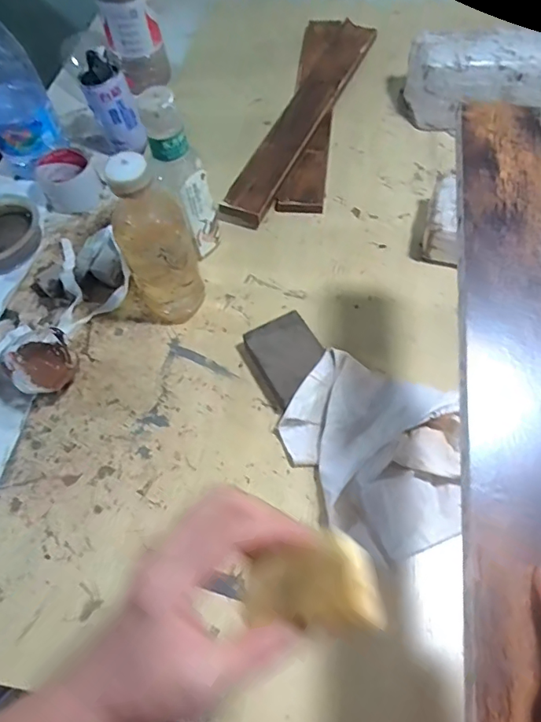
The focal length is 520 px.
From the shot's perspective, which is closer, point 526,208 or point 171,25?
point 526,208

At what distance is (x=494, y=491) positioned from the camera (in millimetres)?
283

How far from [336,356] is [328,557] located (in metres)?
0.312

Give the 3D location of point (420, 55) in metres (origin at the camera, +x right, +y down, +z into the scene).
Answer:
(0.208, -0.424, 0.720)

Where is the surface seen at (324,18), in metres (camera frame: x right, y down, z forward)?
(0.097, -0.614, 0.930)

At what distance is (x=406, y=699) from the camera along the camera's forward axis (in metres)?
0.415

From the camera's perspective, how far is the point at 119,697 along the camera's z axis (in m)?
0.238

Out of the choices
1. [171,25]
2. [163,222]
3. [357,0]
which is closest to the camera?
[163,222]

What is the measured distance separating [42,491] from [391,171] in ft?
1.973

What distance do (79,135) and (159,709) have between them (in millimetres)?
852

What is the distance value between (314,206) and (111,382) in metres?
0.353

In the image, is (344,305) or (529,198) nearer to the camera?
(529,198)

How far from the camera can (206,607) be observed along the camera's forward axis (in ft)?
0.793

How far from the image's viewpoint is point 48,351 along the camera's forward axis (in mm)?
595

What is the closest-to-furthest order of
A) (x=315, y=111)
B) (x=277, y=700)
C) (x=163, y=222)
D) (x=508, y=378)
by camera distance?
1. (x=508, y=378)
2. (x=277, y=700)
3. (x=163, y=222)
4. (x=315, y=111)

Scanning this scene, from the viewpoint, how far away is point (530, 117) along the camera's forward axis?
38.6 centimetres

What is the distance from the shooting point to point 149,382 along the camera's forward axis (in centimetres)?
57.7

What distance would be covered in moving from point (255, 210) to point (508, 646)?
55.0cm

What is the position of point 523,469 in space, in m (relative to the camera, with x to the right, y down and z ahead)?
(0.141, 0.061, 0.289)

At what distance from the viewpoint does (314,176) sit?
0.720m

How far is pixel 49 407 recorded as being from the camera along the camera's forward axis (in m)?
0.569

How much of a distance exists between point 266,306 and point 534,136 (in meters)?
0.327

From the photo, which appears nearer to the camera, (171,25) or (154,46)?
(154,46)
